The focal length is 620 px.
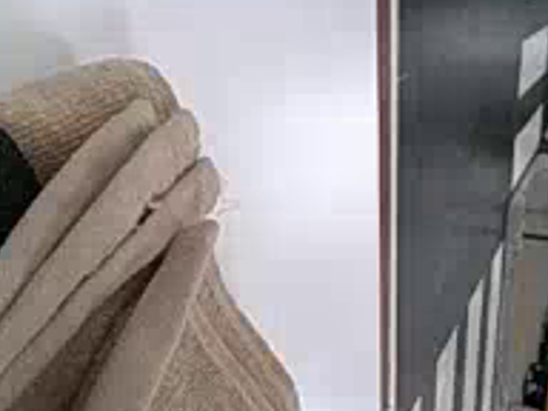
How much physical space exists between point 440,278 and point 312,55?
4.11 metres

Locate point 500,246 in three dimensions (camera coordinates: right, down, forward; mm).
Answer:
(2235, 414, 6170)

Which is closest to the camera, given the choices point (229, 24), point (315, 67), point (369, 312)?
point (229, 24)

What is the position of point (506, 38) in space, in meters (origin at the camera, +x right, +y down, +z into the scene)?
(1.952, -1.402, 5.330)

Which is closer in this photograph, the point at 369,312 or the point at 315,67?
the point at 315,67

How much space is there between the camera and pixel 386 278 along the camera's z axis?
129.13 inches

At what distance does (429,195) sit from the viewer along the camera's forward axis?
149.79 inches

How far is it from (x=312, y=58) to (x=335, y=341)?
0.21 metres

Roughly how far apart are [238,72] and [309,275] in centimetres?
15.1

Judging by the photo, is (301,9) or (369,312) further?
(369,312)

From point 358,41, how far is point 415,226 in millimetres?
3303

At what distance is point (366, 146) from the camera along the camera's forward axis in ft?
1.53

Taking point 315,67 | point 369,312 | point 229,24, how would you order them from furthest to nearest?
1. point 369,312
2. point 315,67
3. point 229,24

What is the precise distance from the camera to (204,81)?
0.30m

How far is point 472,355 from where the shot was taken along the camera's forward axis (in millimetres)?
5472

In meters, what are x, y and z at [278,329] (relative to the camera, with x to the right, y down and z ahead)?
(0.002, 0.078, 0.384)

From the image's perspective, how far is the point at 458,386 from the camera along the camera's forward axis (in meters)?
5.14

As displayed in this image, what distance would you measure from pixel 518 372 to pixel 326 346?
854.7 cm

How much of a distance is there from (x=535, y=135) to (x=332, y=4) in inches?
300.32

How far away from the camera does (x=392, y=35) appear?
293.9 cm

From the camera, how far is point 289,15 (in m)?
0.35

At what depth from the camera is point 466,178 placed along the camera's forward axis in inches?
181.31
